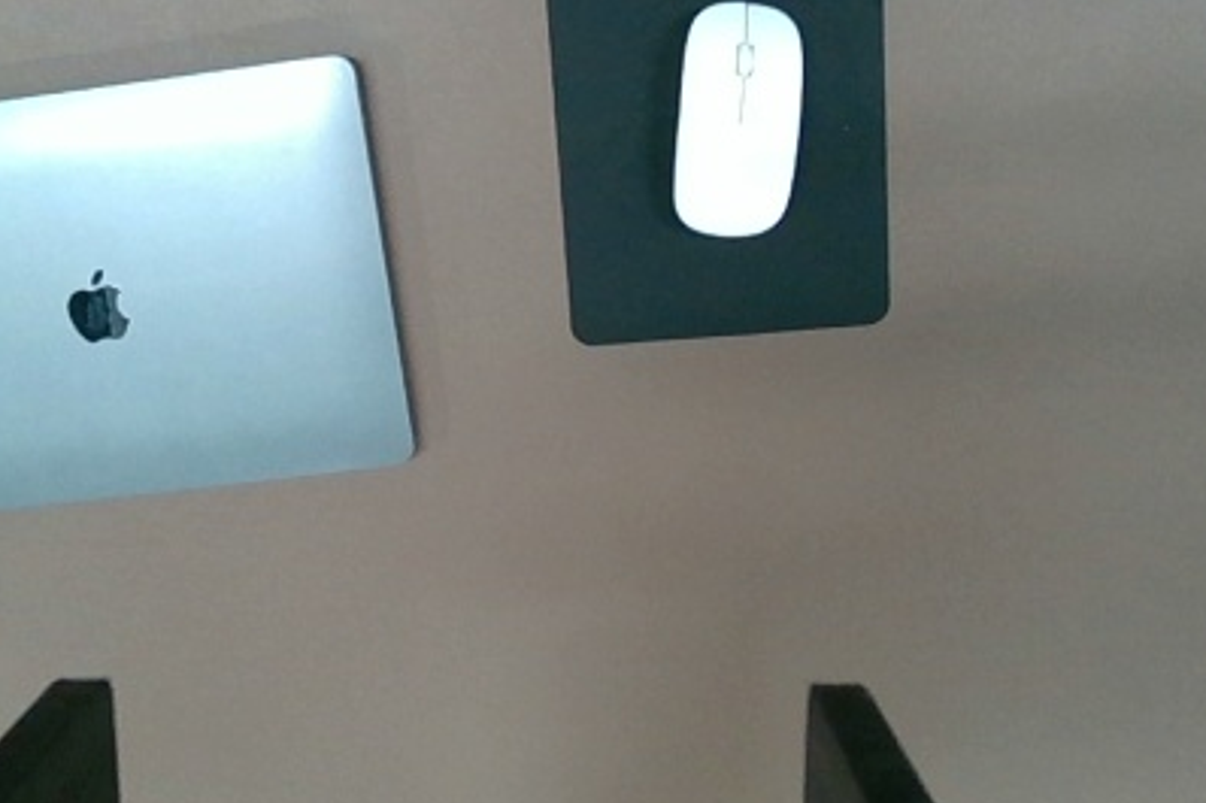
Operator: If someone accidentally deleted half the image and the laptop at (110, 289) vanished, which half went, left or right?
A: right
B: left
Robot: B: left
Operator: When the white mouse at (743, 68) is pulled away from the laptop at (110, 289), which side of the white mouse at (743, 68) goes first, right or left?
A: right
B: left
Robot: A: right
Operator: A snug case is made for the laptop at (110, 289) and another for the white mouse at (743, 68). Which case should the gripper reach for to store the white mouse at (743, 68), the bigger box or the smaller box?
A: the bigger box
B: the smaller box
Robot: B: the smaller box
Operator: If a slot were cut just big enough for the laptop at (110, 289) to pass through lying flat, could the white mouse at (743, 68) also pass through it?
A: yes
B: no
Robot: A: yes
